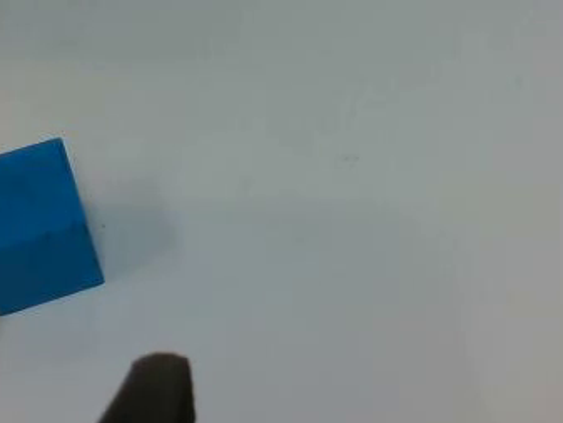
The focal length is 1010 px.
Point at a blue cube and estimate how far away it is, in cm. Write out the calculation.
Position in the image: (25, 226)
Endpoints: (3, 154), (47, 302)
Size in the image = √((47 - 3)² + (302 - 154)²) = 154 px
Real size ≈ 6.7 cm
Depth = focal length × real size / size in the image = 1010 × 6.7 / 154 = 43.9 cm
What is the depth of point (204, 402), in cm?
41.2
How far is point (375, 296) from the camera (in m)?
0.439
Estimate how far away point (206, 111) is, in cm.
51.5
